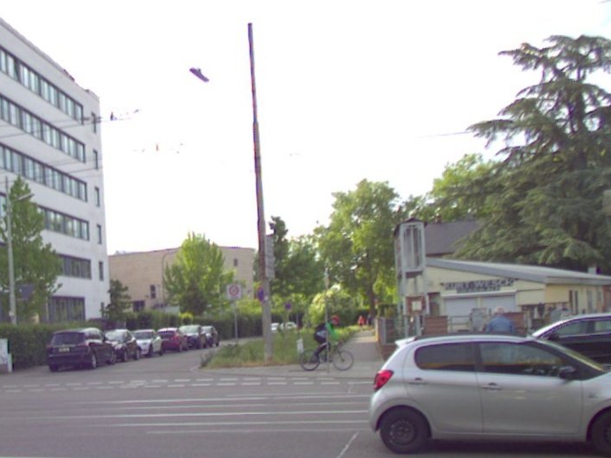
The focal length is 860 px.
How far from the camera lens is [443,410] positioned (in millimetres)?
11010

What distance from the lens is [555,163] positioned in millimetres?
87031

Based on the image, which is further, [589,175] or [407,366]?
[589,175]

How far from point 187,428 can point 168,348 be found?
36.3 meters

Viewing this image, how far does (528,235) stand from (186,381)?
54.9m

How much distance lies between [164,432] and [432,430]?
14.5ft

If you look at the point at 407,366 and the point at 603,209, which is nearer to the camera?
the point at 407,366

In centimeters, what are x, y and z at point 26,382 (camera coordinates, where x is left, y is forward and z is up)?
(963, 2862, -514)

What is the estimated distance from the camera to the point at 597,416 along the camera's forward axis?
10.8m

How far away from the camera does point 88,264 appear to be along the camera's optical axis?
223ft

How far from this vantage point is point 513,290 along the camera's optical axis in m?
44.7

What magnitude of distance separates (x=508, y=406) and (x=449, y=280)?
35480 mm

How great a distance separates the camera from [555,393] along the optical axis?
10871 millimetres

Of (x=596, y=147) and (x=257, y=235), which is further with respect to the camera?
(x=596, y=147)

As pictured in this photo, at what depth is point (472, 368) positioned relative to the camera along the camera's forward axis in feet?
38.2

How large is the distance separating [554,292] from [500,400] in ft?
119

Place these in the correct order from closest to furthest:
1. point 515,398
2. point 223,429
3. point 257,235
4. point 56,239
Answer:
point 515,398 → point 223,429 → point 257,235 → point 56,239

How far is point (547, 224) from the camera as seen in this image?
7591 centimetres

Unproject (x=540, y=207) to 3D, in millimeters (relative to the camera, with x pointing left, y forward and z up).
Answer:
(-17738, 75361, 1344)

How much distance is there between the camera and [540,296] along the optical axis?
1741 inches

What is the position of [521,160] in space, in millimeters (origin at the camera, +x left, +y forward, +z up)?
(-18050, 83973, 5499)

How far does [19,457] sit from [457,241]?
73405 millimetres

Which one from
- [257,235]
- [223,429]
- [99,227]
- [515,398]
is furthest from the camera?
[99,227]
